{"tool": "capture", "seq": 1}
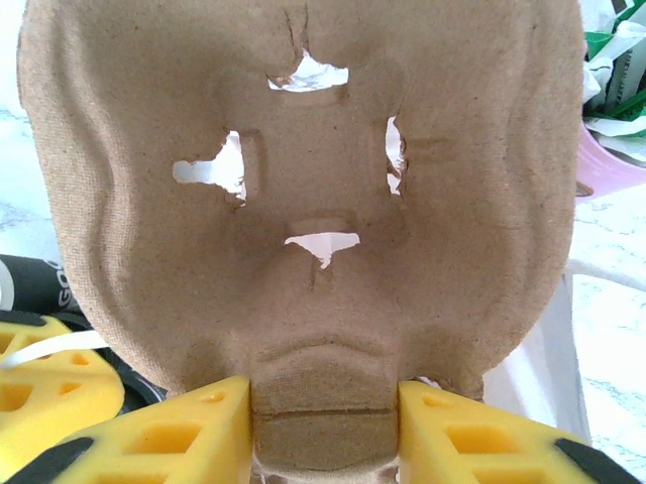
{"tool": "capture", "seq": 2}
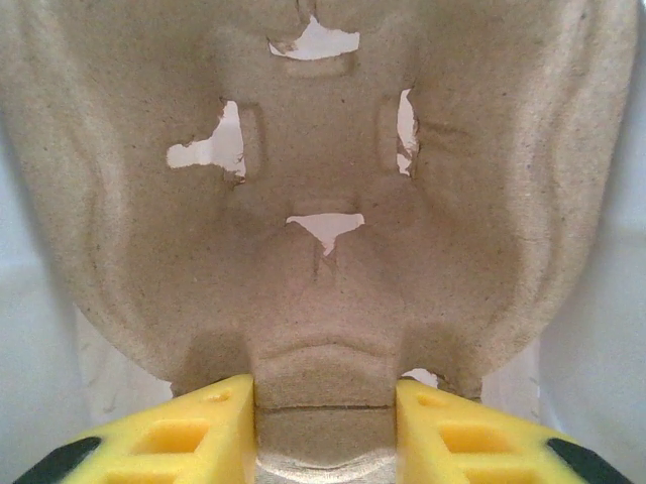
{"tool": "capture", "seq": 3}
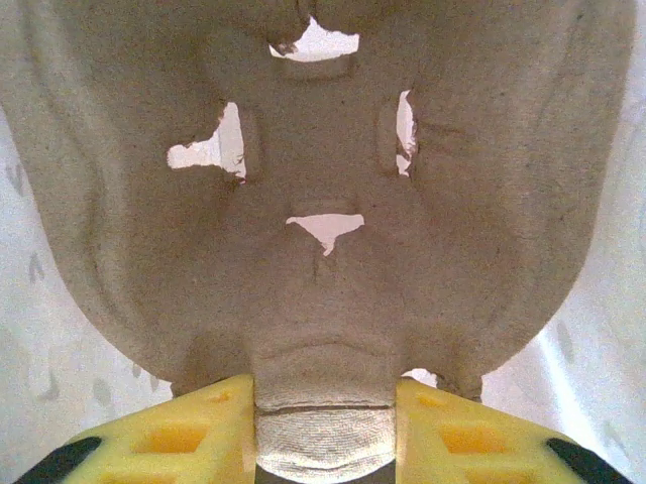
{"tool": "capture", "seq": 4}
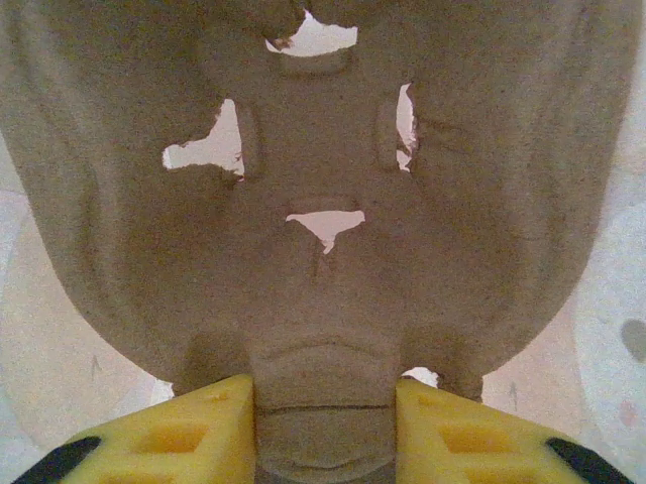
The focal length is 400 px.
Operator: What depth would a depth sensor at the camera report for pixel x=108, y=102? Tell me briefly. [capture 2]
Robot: About 8.3 cm.
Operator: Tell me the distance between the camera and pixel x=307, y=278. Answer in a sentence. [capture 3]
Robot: The depth is 10.3 cm.
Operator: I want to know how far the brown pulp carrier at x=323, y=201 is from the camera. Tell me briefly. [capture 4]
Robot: Maybe 13.2 cm.
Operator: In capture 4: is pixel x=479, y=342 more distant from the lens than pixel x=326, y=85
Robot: no
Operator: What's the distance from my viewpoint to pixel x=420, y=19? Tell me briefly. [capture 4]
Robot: Roughly 10.7 cm.
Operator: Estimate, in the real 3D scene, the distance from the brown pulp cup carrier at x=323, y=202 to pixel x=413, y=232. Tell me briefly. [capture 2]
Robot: ~3.0 cm
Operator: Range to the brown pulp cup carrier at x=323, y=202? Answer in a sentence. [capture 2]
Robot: It's about 12.4 cm away.
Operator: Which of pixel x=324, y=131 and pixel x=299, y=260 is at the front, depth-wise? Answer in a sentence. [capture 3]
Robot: The closer one is pixel x=299, y=260.
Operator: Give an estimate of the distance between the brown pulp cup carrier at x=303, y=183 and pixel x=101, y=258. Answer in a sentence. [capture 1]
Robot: My estimate is 5.4 cm.
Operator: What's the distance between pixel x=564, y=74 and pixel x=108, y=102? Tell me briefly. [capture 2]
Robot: About 9.2 cm apart.
